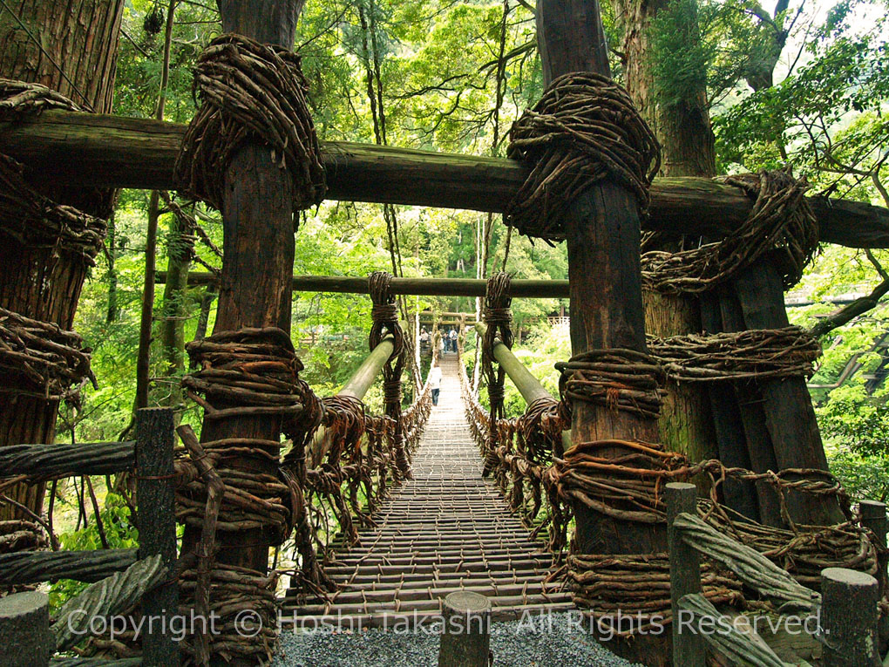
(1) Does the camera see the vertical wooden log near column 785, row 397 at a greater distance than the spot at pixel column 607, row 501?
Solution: yep
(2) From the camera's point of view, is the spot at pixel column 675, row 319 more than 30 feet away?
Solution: nope
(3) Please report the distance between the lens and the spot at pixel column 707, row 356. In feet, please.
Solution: 13.9 feet
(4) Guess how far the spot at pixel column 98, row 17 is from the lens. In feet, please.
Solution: 12.8 feet
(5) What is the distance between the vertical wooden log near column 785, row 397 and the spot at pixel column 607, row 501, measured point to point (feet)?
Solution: 6.2 feet
